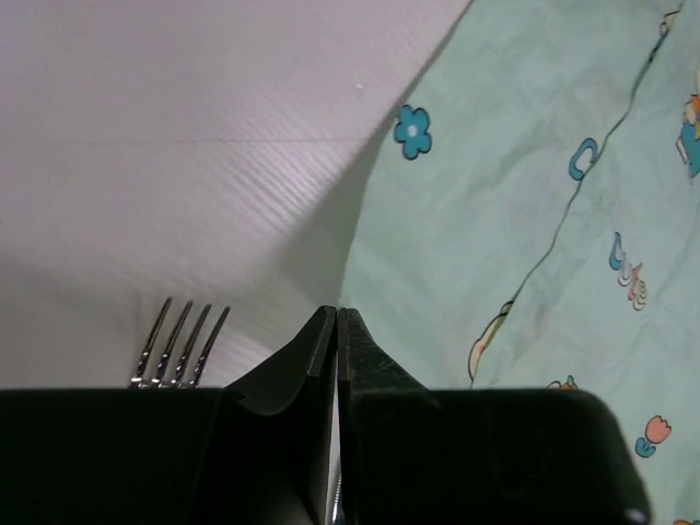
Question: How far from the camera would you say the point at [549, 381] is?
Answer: 27.8 cm.

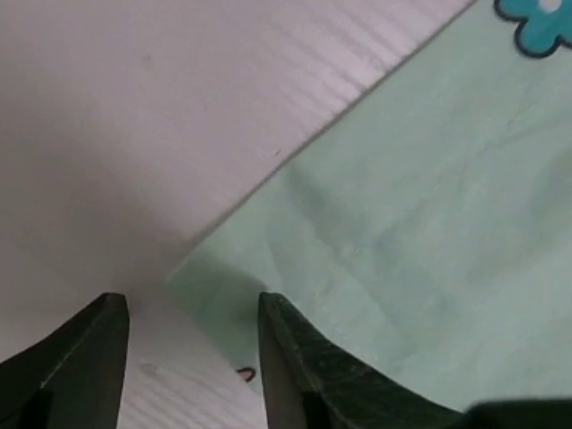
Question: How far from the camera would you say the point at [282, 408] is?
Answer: 9.8 cm.

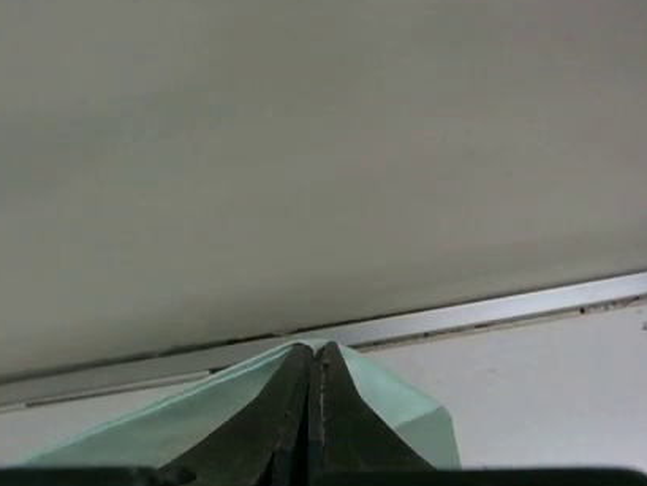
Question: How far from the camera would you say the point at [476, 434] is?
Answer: 49.0 cm.

